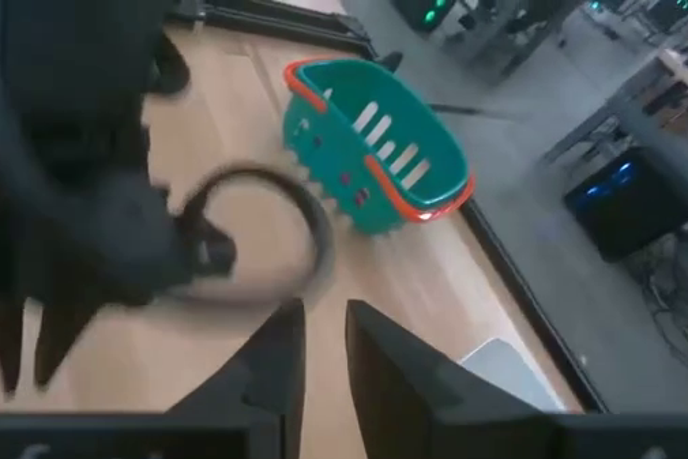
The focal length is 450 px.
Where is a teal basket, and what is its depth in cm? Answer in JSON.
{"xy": [364, 172], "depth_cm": 46.2}
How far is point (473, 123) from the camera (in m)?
2.892
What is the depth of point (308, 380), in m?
0.389
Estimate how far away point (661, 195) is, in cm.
240.6
